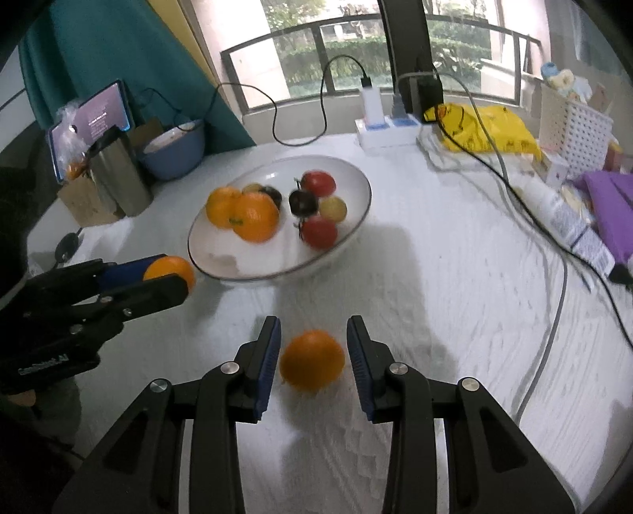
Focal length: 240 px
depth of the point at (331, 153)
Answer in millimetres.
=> The point at (331, 153) lies at roughly 325mm from the camera.
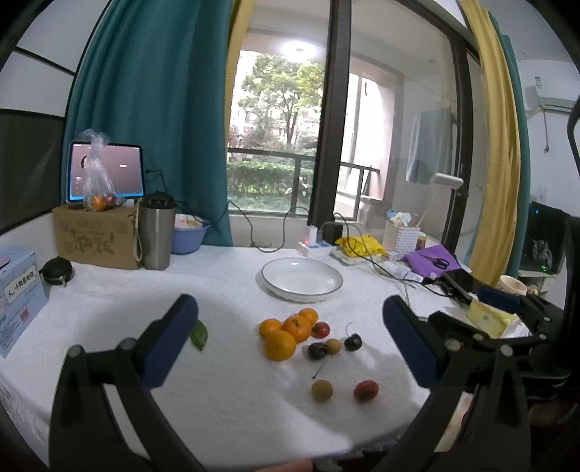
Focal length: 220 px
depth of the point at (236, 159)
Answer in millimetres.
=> The point at (236, 159) lies at roughly 705mm from the camera.
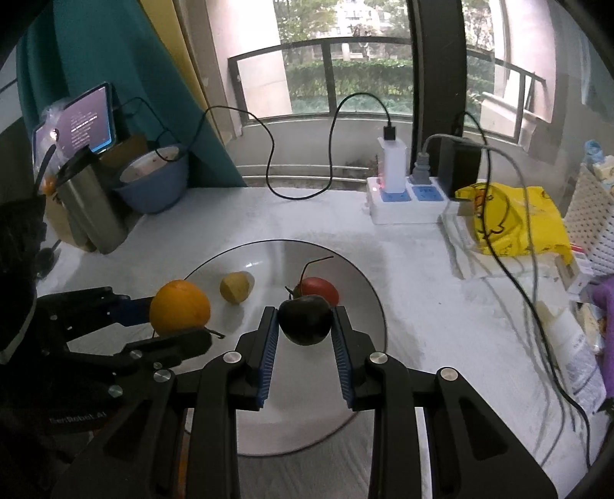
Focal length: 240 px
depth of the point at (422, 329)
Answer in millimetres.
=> The point at (422, 329) lies at roughly 160mm from the camera.
